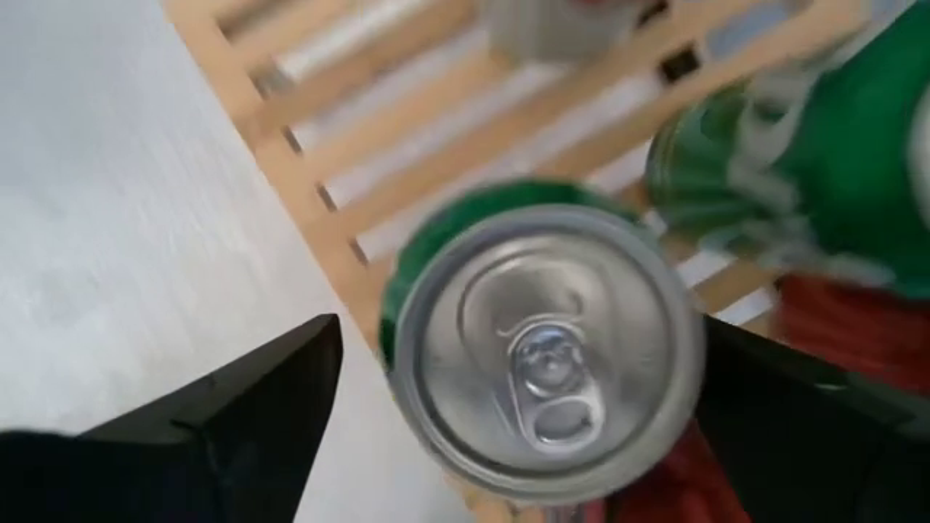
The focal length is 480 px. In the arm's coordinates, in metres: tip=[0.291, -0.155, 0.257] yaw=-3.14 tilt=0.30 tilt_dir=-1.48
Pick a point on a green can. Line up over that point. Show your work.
Green can: pixel (789, 167)
Where the gripper would land: (494, 293)
Error right in the picture ≈ 0.067 m
Error up in the picture ≈ 0.042 m
Picture right, in the arm's axes = (cos(yaw), sin(yaw)) = (cos(-3.14), sin(-3.14)) = (-1.000, -0.002)
Picture up, in the arm's axes = (-sin(yaw), cos(yaw)) = (0.002, -1.000)
Move = error right × picture right + error up × picture up = 0.067 × (-1.000, -0.002) + 0.042 × (0.002, -1.000) = (-0.067, -0.042) m
Target = tip + move = (0.291, -0.155) + (-0.067, -0.042) = (0.224, -0.197) m
Length of the move = √((-0.067)² + (-0.042)²) = 0.079 m
Lined up already (within 0.02 m)? 0.079 ≥ 0.02, so no
